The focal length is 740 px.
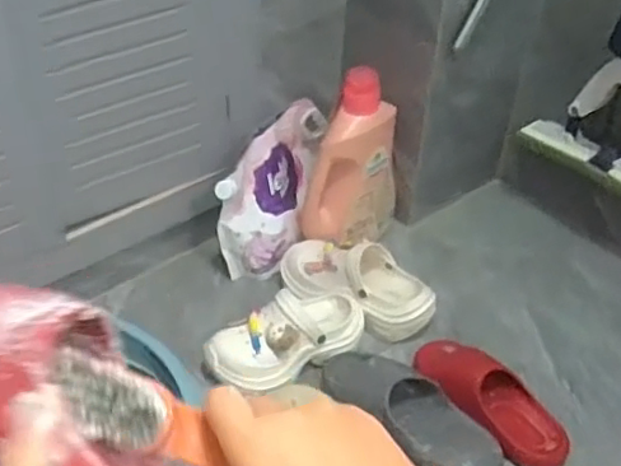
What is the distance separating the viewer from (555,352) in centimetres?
117.6

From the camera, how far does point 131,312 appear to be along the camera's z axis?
1.178 metres

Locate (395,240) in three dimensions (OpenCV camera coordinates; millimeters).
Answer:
(156, 15, 1420)

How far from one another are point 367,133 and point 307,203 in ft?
0.518

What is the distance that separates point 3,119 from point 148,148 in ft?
0.867

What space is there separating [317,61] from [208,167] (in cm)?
27.1

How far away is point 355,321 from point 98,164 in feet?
1.539

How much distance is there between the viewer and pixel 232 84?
121.5cm

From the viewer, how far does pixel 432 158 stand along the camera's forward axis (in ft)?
4.364

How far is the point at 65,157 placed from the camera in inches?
42.67

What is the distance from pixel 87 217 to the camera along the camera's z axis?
45.12 inches

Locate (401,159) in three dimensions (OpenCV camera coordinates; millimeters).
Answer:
(157, -127, 1337)

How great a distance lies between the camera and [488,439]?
1027 mm

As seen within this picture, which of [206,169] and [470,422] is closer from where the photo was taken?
[470,422]

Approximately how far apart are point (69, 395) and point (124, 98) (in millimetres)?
836

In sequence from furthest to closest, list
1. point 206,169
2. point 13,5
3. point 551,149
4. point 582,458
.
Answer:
point 551,149 > point 206,169 > point 582,458 > point 13,5

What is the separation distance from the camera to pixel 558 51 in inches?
52.41

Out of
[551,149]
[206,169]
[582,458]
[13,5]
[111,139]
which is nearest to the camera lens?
[13,5]

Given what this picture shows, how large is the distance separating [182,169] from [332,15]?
1.211 feet

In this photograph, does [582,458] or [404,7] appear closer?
[582,458]

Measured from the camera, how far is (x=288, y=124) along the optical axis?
4.170ft

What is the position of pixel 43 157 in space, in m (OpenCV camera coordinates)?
(-0.386, -0.110, 1.043)

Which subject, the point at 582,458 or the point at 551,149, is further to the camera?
the point at 551,149
